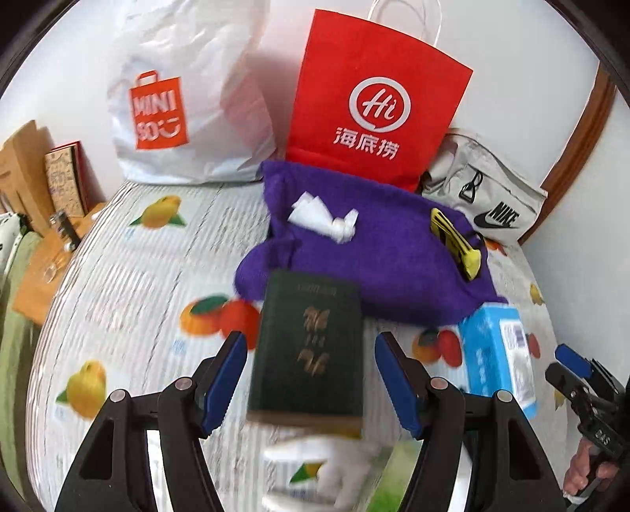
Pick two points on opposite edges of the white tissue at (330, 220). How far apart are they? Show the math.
Real size ≈ 8.3 cm
Opposite edges: (292, 206), (354, 229)
Apparent size = √((354 - 292)² + (229 - 206)²) = 66 px
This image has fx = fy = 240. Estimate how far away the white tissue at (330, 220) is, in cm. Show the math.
Distance from the camera = focal length · real size / apparent size = 240 · 8.3 / 66 = 30.2 cm
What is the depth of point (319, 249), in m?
0.29
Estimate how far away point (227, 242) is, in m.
0.27
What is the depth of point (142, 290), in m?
0.21
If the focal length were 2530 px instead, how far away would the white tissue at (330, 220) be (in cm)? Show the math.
Distance from the camera = focal length · real size / apparent size = 2530 · 8.3 / 66 = 318.2 cm
